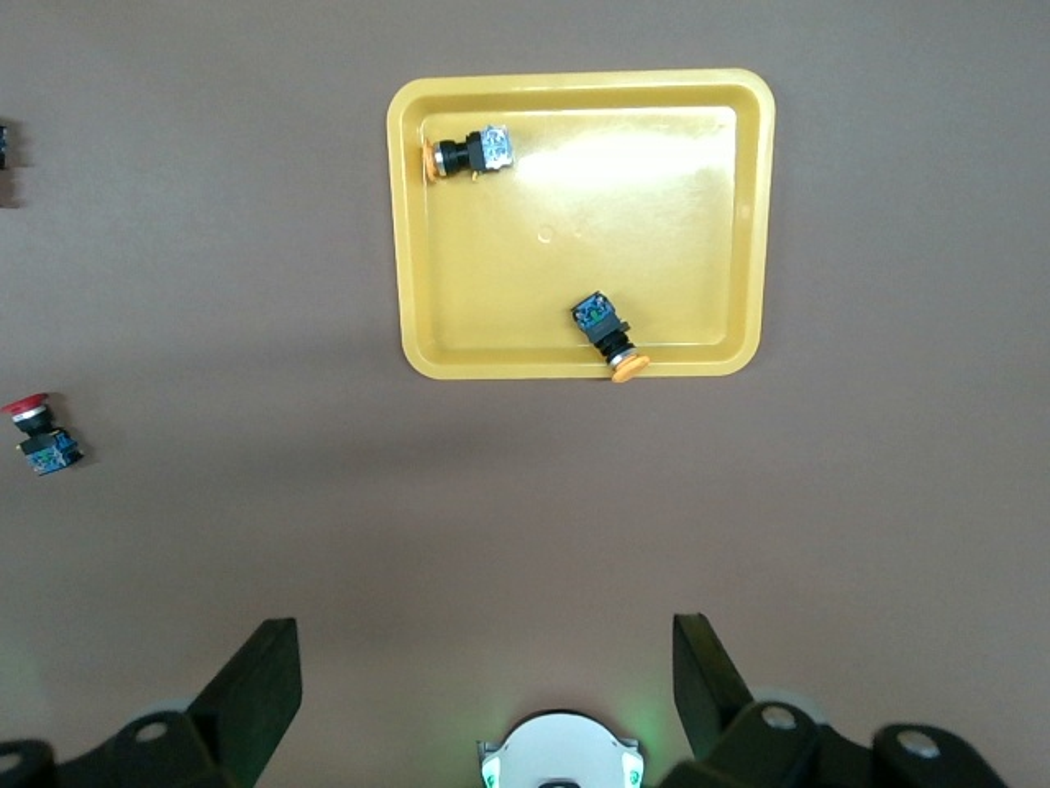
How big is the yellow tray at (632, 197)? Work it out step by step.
Physical span: about 33.1 cm
Opposite edges: (394, 228), (766, 221)
Span in pixels = sqrt((766 - 394)^2 + (228 - 221)^2) = 372 px
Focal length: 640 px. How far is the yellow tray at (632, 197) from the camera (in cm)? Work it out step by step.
Depth = focal length * physical span / span in pixels = 640 * 33.1 / 372 = 56.9 cm
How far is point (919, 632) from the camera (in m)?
0.682
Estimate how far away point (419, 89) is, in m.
0.540
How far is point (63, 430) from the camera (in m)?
0.654
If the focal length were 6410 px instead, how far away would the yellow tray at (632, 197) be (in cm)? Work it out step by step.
Depth = focal length * physical span / span in pixels = 6410 * 33.1 / 372 = 570.4 cm
